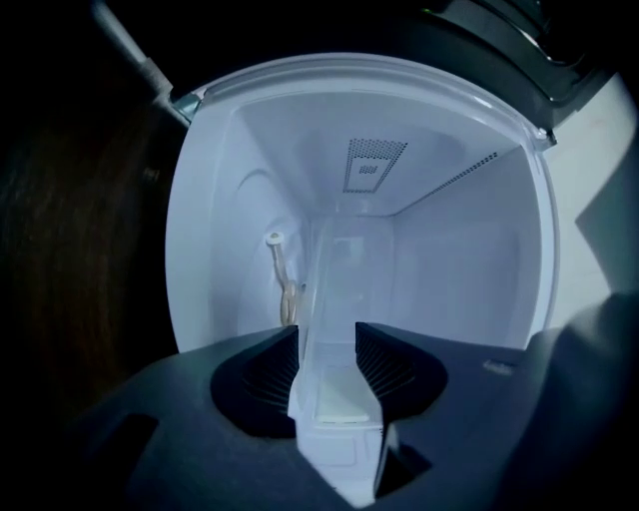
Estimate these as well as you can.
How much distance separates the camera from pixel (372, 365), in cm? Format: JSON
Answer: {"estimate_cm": 7.2}
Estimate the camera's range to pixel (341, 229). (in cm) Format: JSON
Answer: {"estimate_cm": 30.4}
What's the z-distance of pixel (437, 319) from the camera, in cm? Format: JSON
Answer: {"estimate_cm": 16.6}
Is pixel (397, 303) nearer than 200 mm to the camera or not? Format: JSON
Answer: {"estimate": false}
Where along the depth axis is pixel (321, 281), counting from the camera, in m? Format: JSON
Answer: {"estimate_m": 0.300}
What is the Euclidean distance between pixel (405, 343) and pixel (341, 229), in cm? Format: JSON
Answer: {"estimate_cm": 26.5}
